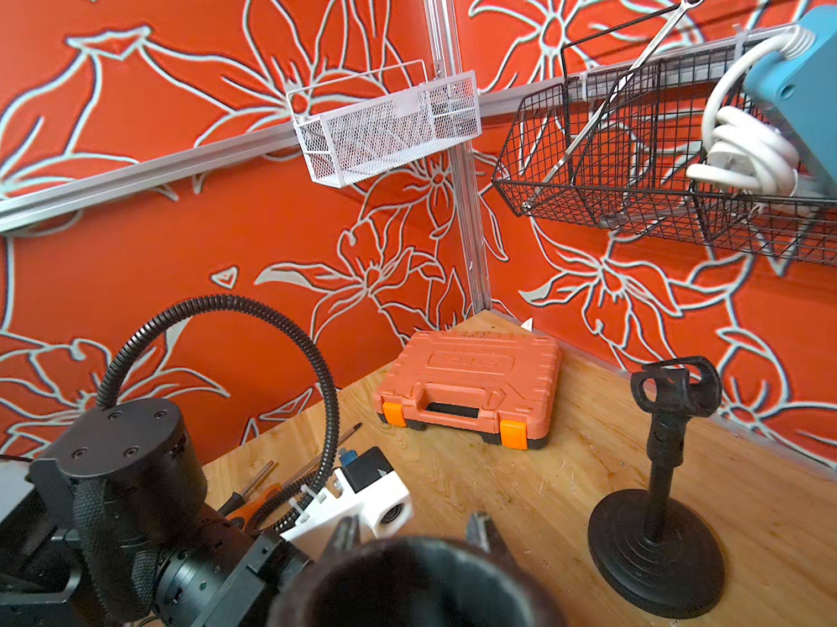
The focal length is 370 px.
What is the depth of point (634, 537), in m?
0.37
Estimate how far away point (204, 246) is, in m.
0.59
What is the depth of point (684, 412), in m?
0.26
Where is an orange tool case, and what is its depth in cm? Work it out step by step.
Position in the image: (461, 380)
Edge pixels: (390, 369), (553, 396)
Size in the image = √((553 − 390)² + (396 − 369)²) = 165 px
Actual size ≈ 26.7 cm
Distance = focal length × actual size ÷ size in the image = 370 × 26.7 ÷ 165 = 59.9 cm
